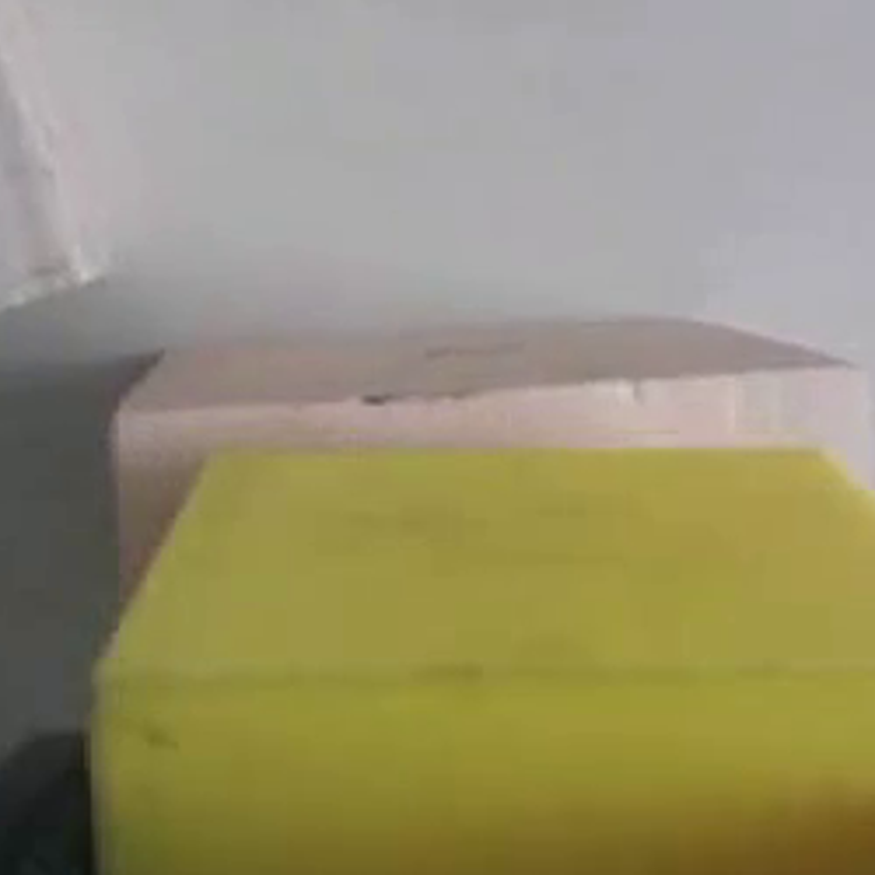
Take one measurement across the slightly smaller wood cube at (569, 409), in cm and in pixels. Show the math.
Physical span ~ 7.7 cm
Opposite edges: (116, 474), (858, 369)
Span in pixels = sqrt((858 - 116)**2 + (474 - 369)**2) = 749 px
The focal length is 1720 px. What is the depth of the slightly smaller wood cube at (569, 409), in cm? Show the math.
Distance = focal length * physical span / span in pixels = 1720 * 7.7 / 749 = 17.7 cm
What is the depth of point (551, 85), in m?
0.252
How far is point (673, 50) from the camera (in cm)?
25.4
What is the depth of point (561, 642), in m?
0.113
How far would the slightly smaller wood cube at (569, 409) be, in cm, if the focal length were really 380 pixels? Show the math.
Distance = focal length * physical span / span in pixels = 380 * 7.7 / 749 = 3.9 cm
